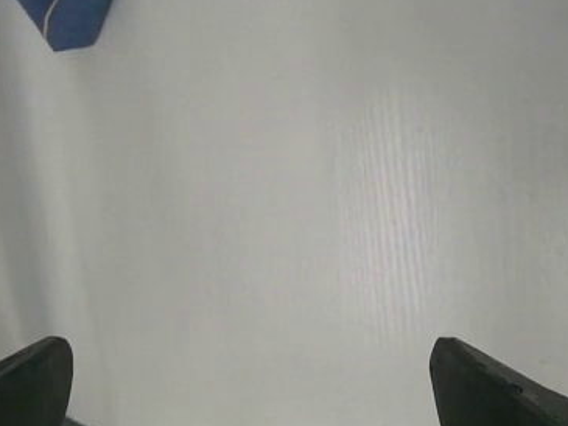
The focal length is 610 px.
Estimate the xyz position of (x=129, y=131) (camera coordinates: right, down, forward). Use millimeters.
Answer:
(-105, -55, 416)

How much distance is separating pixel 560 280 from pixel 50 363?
8.09 inches

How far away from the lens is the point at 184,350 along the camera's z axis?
0.43 m

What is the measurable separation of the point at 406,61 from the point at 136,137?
0.676 feet

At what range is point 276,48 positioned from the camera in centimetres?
32.2

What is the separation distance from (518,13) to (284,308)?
0.650 feet

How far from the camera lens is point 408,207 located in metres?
0.29

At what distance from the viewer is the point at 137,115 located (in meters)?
0.41

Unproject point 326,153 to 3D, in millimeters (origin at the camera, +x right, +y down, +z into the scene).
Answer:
(21, -30, 315)

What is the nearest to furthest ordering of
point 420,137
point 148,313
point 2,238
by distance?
point 420,137
point 148,313
point 2,238

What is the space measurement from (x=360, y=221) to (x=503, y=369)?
19.5cm

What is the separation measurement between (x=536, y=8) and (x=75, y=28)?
0.30 meters

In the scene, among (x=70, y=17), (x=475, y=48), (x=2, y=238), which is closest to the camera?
(x=475, y=48)

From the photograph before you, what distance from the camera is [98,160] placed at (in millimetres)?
448

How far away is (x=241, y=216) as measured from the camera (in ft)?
1.20

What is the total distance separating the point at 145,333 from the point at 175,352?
0.03 m

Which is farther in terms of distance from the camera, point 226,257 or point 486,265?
point 226,257

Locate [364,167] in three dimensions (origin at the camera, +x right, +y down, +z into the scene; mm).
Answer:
(39, -22, 302)

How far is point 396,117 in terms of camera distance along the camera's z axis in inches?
11.25

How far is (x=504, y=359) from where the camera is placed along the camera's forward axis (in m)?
0.27

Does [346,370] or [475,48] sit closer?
[475,48]

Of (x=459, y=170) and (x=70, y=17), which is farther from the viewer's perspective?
(x=70, y=17)

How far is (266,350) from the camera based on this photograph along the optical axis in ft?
1.23
